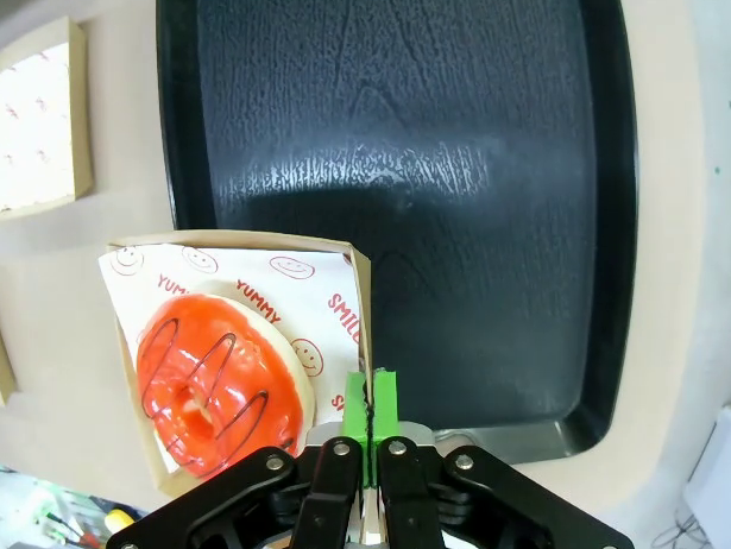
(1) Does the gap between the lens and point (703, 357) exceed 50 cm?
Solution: no
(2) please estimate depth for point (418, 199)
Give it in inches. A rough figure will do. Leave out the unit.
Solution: 10
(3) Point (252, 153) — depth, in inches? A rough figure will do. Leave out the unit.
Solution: 10
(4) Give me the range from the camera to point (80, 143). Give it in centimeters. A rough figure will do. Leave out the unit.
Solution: 26
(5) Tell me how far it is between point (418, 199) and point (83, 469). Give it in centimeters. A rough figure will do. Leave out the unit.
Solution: 45
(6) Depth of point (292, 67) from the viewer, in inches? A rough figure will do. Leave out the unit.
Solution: 10
